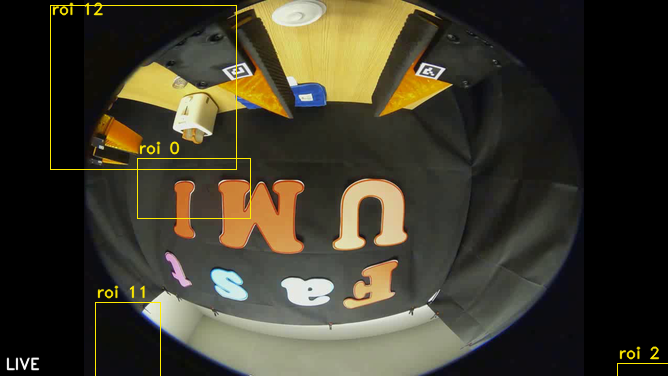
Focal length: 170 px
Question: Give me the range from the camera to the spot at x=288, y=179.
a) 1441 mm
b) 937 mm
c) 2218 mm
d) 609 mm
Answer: d) 609 mm

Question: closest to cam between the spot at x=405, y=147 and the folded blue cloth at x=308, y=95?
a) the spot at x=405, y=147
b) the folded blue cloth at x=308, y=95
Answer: b) the folded blue cloth at x=308, y=95

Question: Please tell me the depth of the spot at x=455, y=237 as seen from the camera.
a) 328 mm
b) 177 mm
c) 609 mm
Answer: c) 609 mm

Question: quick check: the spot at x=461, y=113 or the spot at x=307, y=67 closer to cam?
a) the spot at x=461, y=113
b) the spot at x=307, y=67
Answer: b) the spot at x=307, y=67

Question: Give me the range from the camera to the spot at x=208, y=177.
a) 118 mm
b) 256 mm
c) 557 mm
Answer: c) 557 mm

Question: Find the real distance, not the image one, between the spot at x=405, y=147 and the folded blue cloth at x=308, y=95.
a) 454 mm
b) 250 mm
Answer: a) 454 mm

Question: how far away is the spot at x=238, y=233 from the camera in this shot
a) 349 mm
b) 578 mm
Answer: b) 578 mm

